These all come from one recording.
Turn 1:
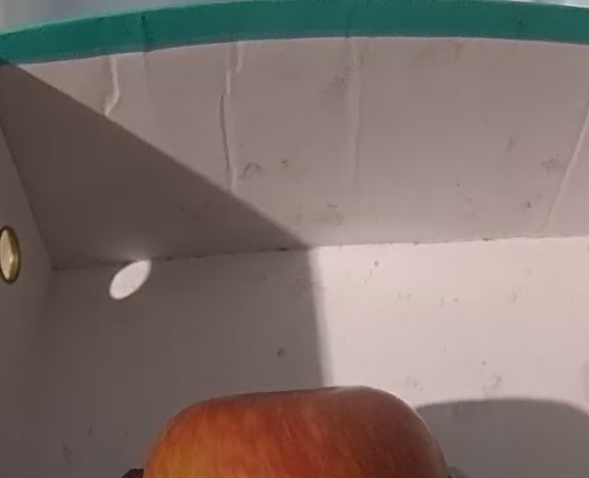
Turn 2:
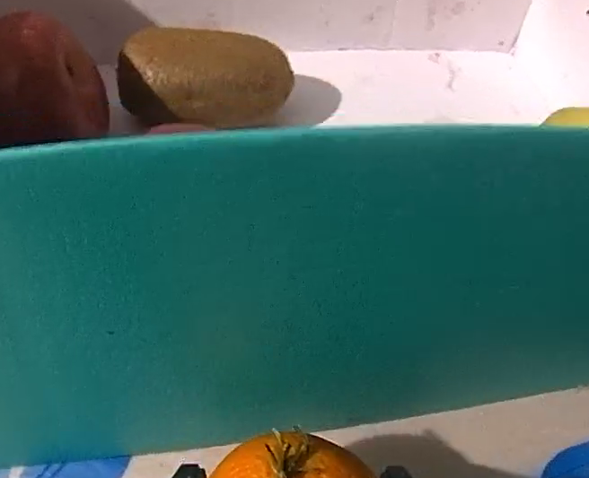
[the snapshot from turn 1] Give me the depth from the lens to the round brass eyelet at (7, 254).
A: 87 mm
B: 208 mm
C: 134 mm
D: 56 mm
B
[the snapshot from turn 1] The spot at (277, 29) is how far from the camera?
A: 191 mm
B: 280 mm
A
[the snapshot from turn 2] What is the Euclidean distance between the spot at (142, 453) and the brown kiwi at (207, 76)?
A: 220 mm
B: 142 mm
B
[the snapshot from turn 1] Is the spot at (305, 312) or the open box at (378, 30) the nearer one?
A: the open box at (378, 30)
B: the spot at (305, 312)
A
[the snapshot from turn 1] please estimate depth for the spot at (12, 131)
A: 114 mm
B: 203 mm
B
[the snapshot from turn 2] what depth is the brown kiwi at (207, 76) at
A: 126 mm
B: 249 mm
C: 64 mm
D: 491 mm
B
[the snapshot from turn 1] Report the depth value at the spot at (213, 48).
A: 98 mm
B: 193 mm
B
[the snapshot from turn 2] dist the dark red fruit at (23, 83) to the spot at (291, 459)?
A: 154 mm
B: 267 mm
A
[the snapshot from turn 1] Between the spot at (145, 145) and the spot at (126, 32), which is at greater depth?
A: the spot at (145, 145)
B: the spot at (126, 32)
A
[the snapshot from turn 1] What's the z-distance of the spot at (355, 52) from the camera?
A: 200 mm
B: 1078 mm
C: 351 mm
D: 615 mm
A
